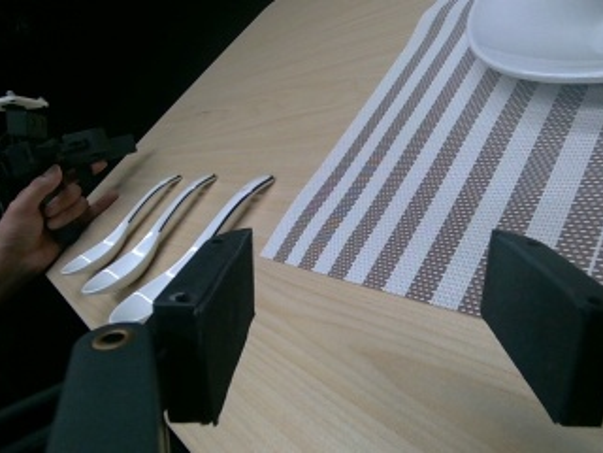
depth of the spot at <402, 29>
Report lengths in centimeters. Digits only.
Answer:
31.9
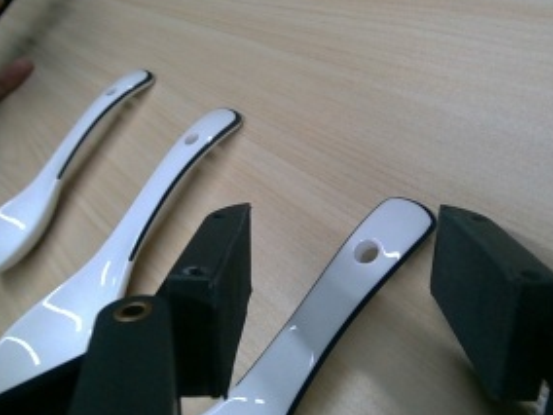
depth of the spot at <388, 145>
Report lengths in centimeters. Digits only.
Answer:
12.9
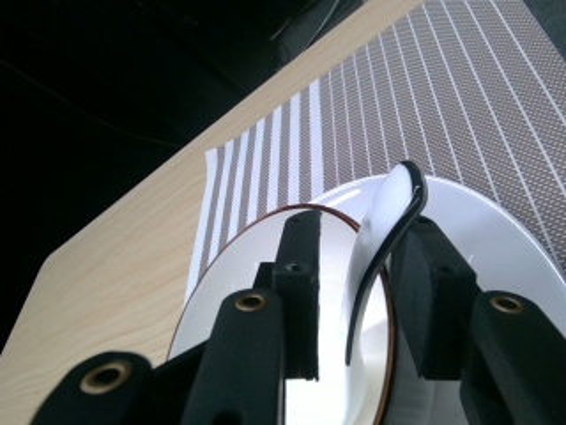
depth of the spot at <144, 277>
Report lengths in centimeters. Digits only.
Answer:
40.3
